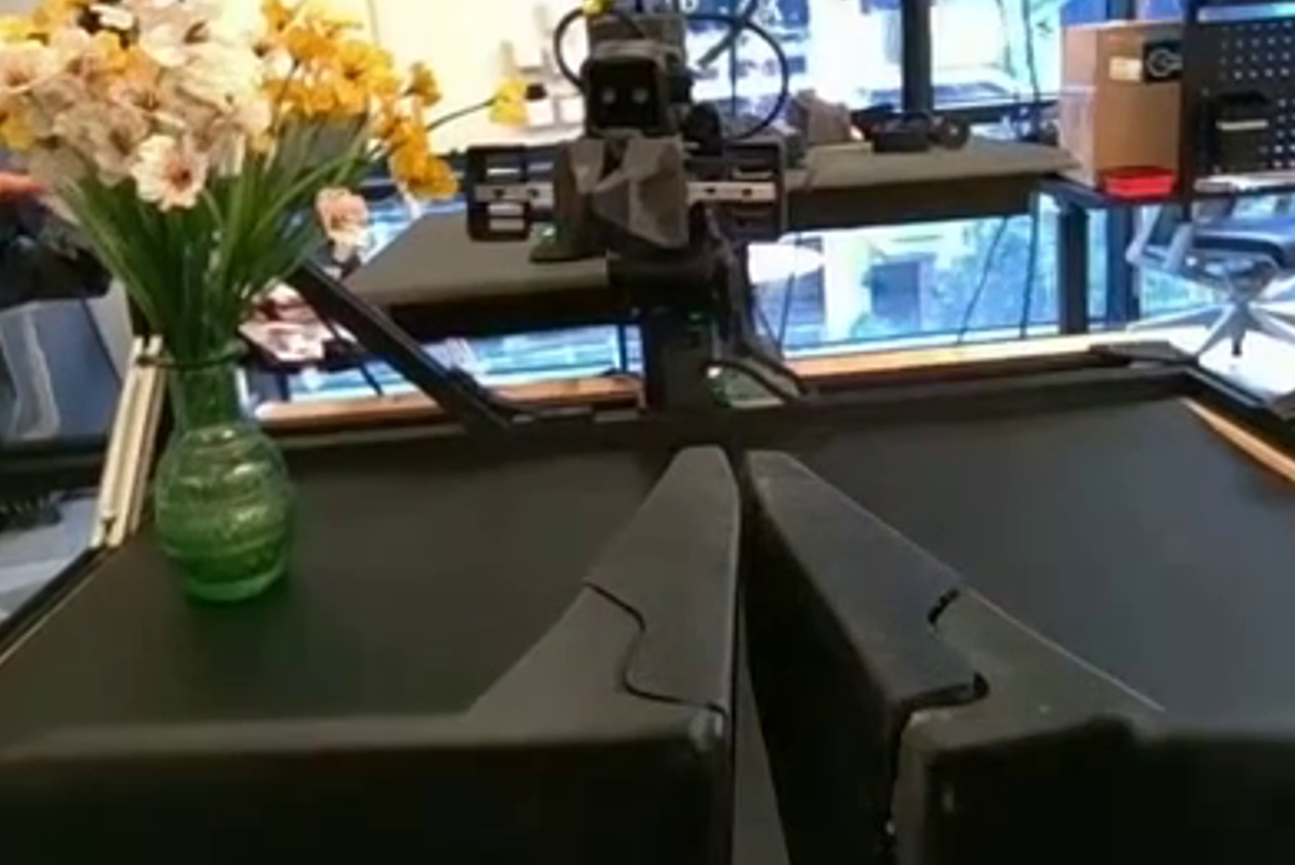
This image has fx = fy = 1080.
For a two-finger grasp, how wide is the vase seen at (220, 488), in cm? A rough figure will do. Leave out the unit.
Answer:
7
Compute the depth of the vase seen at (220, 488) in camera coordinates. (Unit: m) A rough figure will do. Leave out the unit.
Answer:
0.57
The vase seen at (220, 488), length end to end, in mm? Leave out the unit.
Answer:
132
